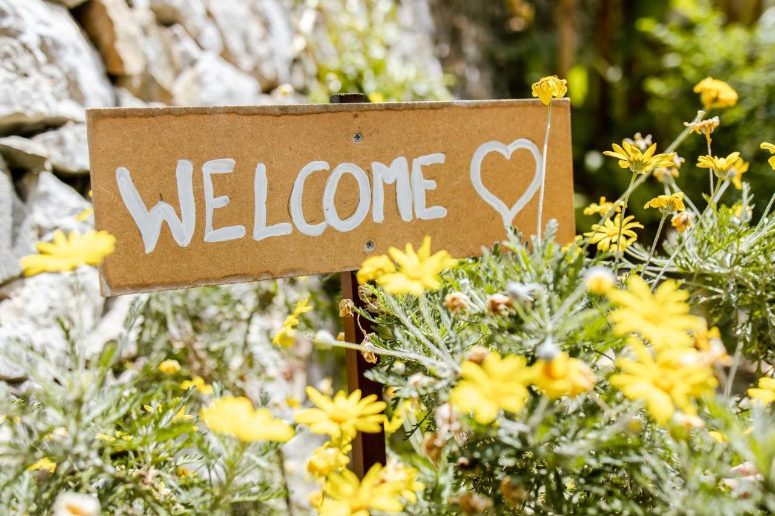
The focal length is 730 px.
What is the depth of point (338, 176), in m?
0.515
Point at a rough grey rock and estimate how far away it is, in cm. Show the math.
Pixel: (215, 84)
Opposite edges: (175, 81), (260, 88)
Size in pixels = √((260 − 175)² + (88 − 81)²) = 85 px
Actual size ≈ 9.7 cm
Depth = focal length × actual size ÷ size in pixels = 730 × 9.7 ÷ 85 = 83.3 cm
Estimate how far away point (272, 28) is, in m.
0.975
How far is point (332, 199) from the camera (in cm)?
51.6
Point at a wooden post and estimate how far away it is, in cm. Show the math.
Pixel: (355, 359)
Opposite edges: (342, 96), (361, 477)
Size in pixels = √((361 − 342)² + (477 − 96)²) = 381 px
Actual size ≈ 27.3 cm
Depth = focal length × actual size ÷ size in pixels = 730 × 27.3 ÷ 381 = 52.3 cm
